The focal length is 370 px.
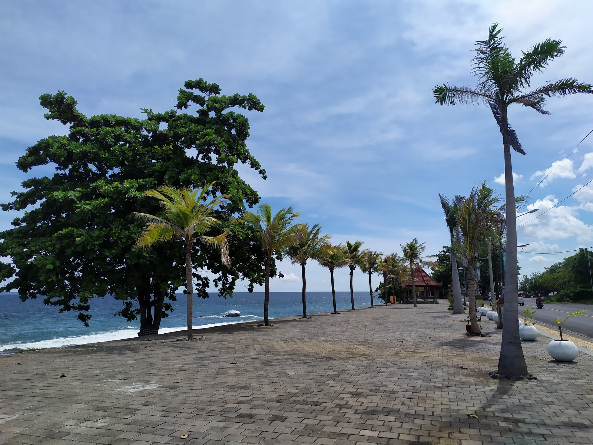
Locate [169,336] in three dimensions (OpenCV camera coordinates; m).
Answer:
(-5.16, 4.63, 15.30)

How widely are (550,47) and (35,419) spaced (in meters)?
10.6

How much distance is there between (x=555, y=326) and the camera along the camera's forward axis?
2019cm

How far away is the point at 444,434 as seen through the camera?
4.38 metres

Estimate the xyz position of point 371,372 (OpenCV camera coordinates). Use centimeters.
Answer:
(155, 310, 777)

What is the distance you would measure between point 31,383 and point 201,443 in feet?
15.7

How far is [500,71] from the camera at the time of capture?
26.1ft

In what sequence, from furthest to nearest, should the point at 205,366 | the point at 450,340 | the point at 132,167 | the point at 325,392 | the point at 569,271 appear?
the point at 569,271, the point at 132,167, the point at 450,340, the point at 205,366, the point at 325,392

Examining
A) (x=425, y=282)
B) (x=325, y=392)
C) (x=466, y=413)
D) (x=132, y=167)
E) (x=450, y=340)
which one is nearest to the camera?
(x=466, y=413)

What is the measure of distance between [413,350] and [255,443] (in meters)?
7.62

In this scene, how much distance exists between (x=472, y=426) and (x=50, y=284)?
47.9 feet

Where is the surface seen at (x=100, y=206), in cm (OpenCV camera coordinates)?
(-729, -60, 1392)

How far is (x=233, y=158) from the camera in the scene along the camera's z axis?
1664cm

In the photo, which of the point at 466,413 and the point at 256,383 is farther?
the point at 256,383

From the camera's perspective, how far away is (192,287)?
43.3 ft

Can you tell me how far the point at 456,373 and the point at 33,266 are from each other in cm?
1424

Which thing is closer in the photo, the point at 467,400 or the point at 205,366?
the point at 467,400

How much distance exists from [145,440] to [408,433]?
303 centimetres

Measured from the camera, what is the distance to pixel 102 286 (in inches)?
567

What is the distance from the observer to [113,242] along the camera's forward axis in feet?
47.1

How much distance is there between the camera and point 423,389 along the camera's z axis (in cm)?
636

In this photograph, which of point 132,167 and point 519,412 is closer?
point 519,412

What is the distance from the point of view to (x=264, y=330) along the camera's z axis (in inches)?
683
